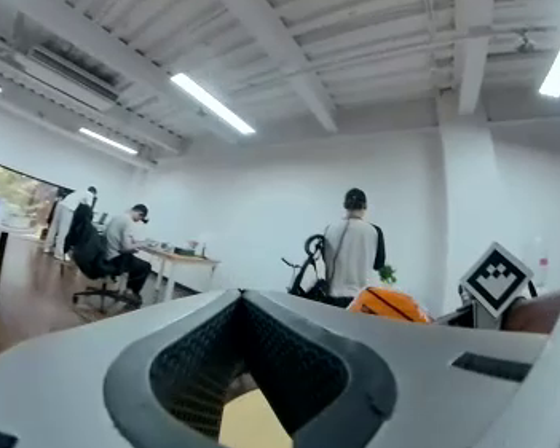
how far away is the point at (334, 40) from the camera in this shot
1.71 metres
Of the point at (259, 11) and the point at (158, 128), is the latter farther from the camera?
Yes
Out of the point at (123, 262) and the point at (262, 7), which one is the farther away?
The point at (123, 262)
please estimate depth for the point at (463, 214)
2.06 metres
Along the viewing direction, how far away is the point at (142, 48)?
1.85 metres
